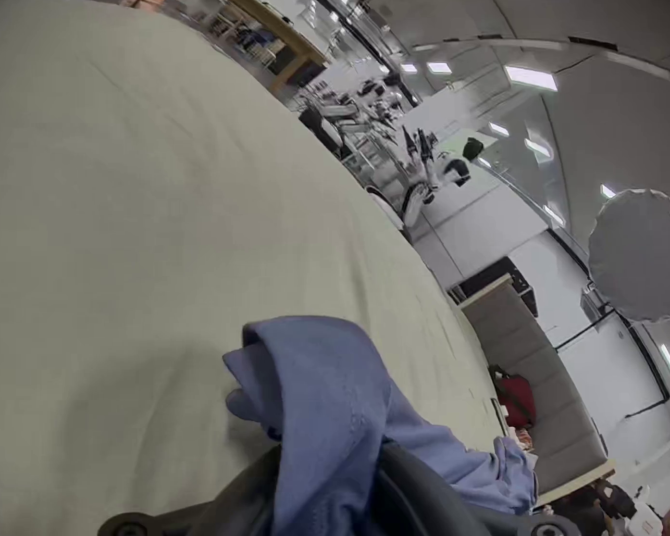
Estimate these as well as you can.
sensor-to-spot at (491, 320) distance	1.36 metres.
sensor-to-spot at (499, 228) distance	3.11 metres.
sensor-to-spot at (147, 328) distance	0.12 metres.
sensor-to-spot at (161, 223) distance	0.16 metres.
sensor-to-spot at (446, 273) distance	3.20 metres.
